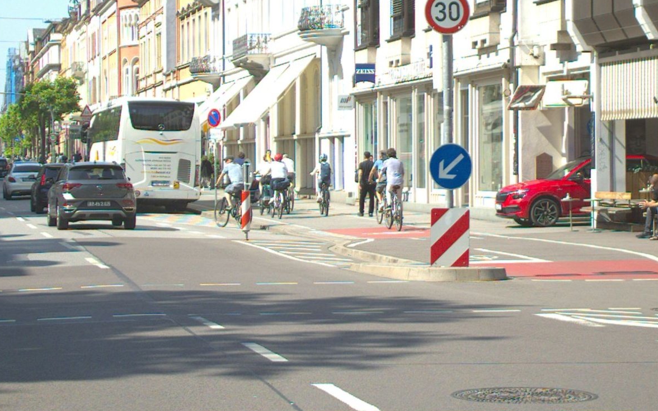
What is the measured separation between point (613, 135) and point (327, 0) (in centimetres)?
3143

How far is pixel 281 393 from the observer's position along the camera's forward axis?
39.1ft

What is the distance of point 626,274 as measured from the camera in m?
25.1

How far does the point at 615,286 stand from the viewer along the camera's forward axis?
23113 mm

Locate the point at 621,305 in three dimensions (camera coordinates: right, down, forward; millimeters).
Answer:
(3024, 1022, 19788)

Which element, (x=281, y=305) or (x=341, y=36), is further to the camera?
(x=341, y=36)

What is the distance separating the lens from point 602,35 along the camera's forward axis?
40.0m

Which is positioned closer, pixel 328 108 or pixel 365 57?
pixel 365 57

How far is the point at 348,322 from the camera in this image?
57.0 feet

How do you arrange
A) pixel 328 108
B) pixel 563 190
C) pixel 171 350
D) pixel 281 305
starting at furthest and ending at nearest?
pixel 328 108, pixel 563 190, pixel 281 305, pixel 171 350

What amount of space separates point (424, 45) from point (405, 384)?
42.5 metres

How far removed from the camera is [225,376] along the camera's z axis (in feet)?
42.7

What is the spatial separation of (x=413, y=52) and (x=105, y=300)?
35.3 m

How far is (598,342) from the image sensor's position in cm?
1566

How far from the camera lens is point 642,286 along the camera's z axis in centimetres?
2282

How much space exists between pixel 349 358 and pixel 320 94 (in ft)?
189

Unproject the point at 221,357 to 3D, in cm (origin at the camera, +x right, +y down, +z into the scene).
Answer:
(-80, 113, 1434)

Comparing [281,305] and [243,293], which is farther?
[243,293]

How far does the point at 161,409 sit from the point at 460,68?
40087 mm

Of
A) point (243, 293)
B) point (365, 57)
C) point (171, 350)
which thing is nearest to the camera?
point (171, 350)

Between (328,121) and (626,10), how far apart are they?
32.8 metres

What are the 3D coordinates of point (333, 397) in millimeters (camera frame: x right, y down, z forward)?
(28, 1164, 11734)

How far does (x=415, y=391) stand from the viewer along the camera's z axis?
12.2 m
